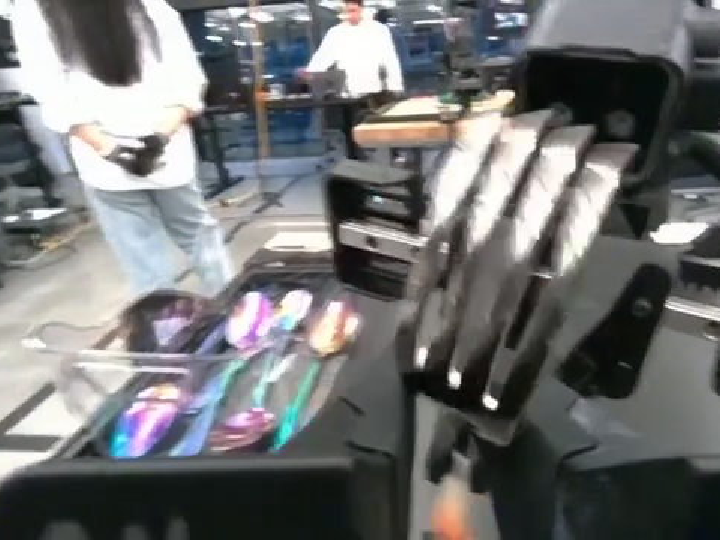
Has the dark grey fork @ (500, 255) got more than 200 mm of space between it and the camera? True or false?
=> False.
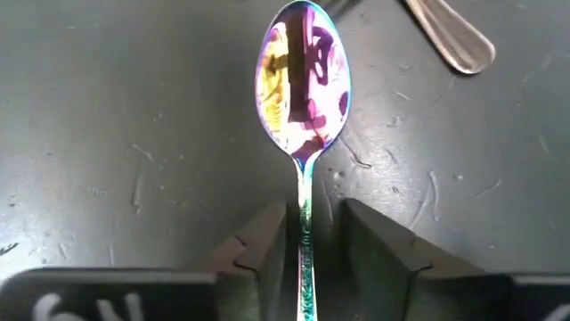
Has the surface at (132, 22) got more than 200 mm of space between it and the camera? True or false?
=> False.
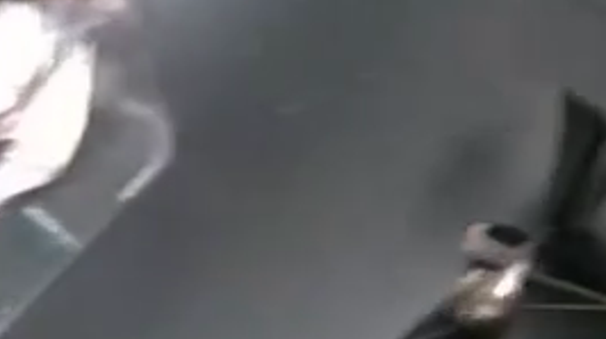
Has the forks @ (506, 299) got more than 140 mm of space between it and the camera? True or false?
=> True.
